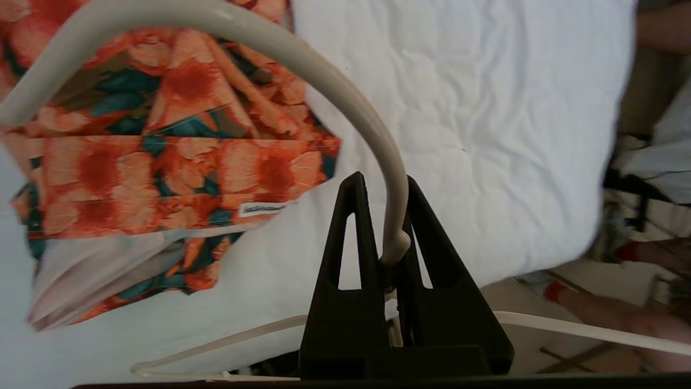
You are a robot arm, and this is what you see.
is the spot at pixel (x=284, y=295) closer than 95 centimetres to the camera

yep

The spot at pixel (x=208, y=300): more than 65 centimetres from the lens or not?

nope

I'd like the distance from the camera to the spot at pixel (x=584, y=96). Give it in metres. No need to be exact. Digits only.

0.58

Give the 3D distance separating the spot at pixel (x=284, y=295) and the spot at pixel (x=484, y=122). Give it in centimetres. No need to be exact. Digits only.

39

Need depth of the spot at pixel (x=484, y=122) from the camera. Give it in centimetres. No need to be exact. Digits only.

53

